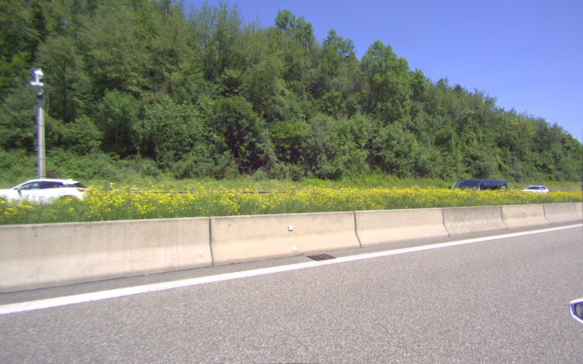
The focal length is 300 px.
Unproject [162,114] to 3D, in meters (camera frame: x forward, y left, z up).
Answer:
(31.11, 13.67, 6.96)

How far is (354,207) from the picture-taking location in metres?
7.55

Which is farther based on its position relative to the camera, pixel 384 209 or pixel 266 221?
pixel 384 209

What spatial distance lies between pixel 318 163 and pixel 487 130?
64.0m

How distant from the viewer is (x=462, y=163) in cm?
5900

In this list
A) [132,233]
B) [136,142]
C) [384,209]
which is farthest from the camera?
[136,142]

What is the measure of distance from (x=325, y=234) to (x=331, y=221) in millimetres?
327

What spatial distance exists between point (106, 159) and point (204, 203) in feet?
92.6

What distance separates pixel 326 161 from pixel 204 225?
112ft

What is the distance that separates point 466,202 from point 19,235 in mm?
11510

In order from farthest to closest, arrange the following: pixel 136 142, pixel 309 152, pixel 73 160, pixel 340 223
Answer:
pixel 309 152 > pixel 136 142 > pixel 73 160 > pixel 340 223

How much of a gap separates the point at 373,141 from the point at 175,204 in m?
41.0

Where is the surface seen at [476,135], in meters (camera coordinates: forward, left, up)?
(74.77, -45.80, 11.77)

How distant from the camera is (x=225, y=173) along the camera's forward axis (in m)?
34.7

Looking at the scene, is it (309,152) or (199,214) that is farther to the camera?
(309,152)

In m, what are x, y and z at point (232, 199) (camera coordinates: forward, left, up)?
(6.20, 1.27, -0.31)

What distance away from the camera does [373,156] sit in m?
49.0

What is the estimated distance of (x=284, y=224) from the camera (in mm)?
6213

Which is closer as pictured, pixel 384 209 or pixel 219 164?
pixel 384 209

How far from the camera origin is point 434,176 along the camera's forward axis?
48211 millimetres

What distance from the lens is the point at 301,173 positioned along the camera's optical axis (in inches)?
1493

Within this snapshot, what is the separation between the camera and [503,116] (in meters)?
77.3

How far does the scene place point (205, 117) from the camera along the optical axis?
109 ft
